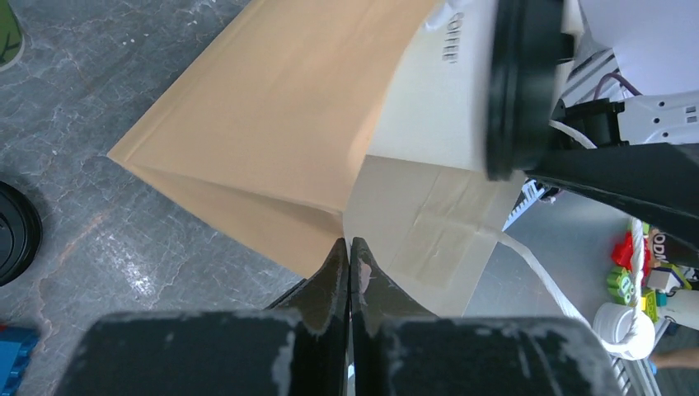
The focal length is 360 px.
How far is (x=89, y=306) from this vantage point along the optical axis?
0.314m

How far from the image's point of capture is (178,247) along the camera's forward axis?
1.138 feet

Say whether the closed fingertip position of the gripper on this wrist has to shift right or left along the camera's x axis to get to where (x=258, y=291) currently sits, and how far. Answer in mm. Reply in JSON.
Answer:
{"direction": "left", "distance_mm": 102}

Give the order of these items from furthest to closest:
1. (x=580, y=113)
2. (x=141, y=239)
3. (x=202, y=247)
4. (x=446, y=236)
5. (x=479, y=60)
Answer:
(x=580, y=113), (x=202, y=247), (x=141, y=239), (x=446, y=236), (x=479, y=60)

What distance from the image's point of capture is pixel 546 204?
1.948 ft

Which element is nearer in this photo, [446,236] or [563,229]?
[446,236]

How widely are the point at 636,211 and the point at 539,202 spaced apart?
0.490 m

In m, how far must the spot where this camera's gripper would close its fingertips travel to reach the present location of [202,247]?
0.259

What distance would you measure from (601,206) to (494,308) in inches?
12.75

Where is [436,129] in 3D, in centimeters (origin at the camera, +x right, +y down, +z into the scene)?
(3.2, -2.7, 14.1)

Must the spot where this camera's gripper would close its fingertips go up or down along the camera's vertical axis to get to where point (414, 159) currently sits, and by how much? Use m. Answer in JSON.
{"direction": "up", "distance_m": 0.036}

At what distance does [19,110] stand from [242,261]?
0.748 feet

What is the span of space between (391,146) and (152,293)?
29.7cm

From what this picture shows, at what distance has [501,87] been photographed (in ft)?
0.395

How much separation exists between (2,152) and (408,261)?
0.337m

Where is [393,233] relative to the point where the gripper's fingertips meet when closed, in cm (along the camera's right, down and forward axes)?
(2.6, 0.3, 7.5)

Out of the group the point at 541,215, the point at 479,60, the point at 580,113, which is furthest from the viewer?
the point at 541,215

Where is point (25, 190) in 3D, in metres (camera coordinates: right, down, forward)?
(-0.276, -0.007, 0.295)

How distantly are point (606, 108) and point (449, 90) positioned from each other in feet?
1.367

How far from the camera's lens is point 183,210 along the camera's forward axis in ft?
1.144

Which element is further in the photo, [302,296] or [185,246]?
[185,246]

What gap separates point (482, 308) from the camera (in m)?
0.524

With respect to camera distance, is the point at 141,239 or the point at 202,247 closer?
the point at 141,239

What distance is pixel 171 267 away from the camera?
34.4 centimetres

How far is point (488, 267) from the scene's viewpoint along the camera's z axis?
0.531 m

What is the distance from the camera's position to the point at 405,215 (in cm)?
22.6

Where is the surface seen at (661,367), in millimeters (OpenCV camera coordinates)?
(654, 359, 753)
